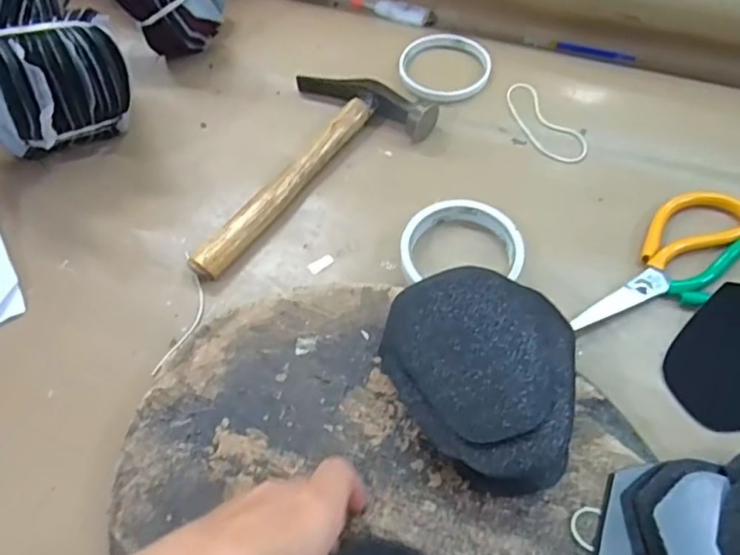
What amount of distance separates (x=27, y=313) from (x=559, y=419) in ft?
1.26

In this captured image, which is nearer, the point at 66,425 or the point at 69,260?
the point at 66,425

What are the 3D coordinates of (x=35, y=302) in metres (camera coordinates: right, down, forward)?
(-0.254, 0.019, 0.440)

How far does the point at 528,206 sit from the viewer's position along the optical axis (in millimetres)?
467

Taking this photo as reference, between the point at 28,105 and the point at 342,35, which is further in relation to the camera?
the point at 342,35

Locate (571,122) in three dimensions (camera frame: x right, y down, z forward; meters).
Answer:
(0.172, -0.132, 0.494)

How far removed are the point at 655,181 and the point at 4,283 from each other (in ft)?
1.67

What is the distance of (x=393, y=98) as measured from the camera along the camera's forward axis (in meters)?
0.50

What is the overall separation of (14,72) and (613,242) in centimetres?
44.6

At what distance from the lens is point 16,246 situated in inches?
18.09

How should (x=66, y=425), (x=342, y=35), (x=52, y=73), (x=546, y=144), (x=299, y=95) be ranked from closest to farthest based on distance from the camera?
(x=66, y=425) → (x=52, y=73) → (x=546, y=144) → (x=299, y=95) → (x=342, y=35)

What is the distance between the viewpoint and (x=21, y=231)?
470mm

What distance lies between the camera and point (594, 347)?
1.319ft

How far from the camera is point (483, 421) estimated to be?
32.6 cm

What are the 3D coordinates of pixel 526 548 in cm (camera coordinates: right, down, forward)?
(8.8, 15.3, 32.7)

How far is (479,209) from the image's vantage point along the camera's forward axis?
443 millimetres

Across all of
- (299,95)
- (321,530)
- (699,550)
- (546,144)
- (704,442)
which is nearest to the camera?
(321,530)

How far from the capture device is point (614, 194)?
459 mm

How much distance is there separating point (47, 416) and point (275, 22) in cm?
43.5

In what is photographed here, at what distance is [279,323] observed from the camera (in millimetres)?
407

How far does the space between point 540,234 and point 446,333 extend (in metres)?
0.15

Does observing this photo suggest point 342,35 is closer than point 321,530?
No

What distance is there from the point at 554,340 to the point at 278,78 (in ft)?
1.20
